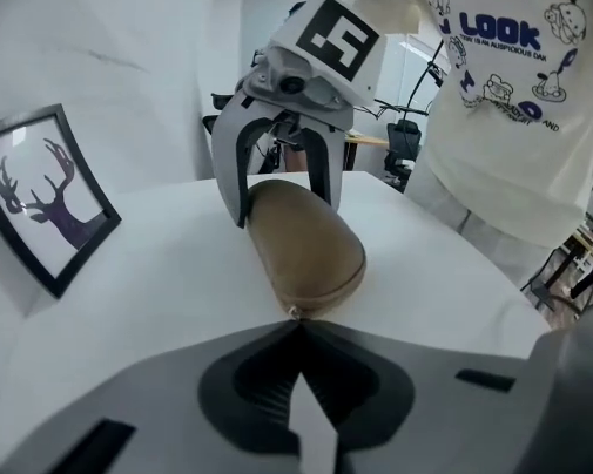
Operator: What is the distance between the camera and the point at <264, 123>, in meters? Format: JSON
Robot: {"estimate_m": 0.128}
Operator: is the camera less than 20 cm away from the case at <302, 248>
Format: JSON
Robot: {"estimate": true}
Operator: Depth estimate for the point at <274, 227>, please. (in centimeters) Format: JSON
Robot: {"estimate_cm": 12.4}
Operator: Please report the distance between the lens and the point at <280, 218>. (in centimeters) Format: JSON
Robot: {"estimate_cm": 12.5}
